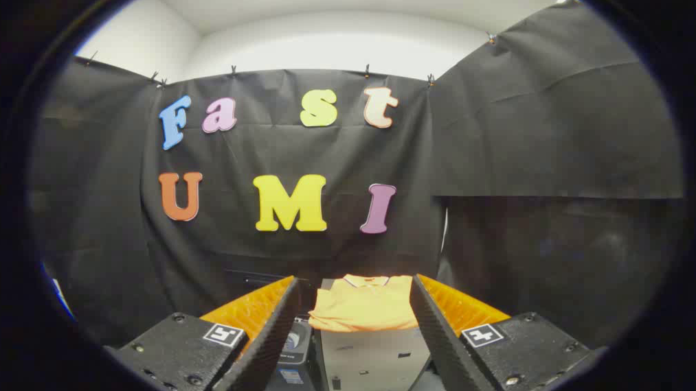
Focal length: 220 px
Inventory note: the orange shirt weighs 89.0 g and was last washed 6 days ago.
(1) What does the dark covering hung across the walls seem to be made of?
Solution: It seems to be made of black fabric.
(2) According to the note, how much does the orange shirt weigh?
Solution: 89.0 g
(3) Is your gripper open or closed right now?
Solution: It is open, with a clear gap between the two fingers.
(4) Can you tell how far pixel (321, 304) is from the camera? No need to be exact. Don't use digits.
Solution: sixty centimetres
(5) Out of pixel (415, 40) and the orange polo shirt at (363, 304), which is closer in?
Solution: the orange polo shirt at (363, 304)
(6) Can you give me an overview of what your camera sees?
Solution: Your two gripper fingers reach in from the bottom of the view, with a folded orange collared shirt lying on a pale surface between them. Behind it, black cloth hangs along the walls, with colourful letters spelling "Fast UMI" on it. The upper part of the wall above the cloth is white.
